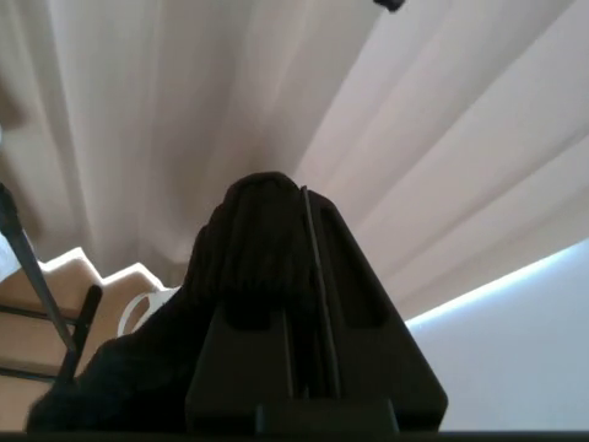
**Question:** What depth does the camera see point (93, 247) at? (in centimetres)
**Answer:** Roughly 102 centimetres.

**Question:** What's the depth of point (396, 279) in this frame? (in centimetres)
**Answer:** Looks like 113 centimetres.

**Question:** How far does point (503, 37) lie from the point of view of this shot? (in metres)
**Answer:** Maybe 0.52 metres.

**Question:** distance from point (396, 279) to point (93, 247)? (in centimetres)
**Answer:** Just about 83 centimetres.

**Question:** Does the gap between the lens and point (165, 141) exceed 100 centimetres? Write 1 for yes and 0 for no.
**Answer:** 0

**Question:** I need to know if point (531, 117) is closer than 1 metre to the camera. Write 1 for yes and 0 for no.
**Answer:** 1

